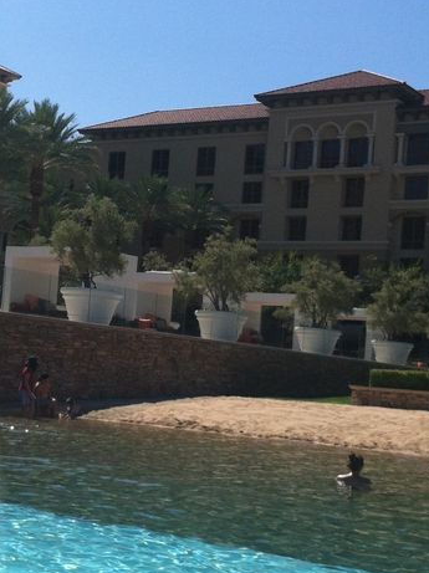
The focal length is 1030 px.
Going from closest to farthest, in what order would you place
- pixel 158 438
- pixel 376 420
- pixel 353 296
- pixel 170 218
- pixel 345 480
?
pixel 345 480
pixel 158 438
pixel 376 420
pixel 353 296
pixel 170 218

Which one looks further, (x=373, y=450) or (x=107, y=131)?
(x=107, y=131)

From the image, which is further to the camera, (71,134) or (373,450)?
(71,134)

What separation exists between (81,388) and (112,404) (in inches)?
44.7

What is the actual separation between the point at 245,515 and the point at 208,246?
81.1 feet

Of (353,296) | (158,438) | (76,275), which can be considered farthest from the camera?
(353,296)

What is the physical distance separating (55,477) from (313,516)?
3727mm

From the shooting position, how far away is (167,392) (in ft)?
102

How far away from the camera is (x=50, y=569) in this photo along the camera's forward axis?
343 inches

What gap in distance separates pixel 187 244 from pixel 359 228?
11.0 meters

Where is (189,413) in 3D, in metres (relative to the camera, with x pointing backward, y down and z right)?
(-26.60, 3.28, -0.65)

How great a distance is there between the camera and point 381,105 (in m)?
62.6

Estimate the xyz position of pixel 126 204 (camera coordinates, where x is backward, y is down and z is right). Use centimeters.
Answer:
(-6006, -482, -519)

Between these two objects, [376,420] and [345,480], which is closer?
[345,480]

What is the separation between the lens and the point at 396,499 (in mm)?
14962

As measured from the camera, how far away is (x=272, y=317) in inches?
1588

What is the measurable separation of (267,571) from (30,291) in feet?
69.5

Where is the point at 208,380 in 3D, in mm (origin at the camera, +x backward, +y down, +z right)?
(-32826, 3012, -210)

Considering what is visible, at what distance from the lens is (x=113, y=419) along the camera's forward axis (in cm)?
2537

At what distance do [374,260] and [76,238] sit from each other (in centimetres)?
3390

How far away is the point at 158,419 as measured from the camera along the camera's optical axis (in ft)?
84.6

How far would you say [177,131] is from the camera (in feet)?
228

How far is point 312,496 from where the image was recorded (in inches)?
568
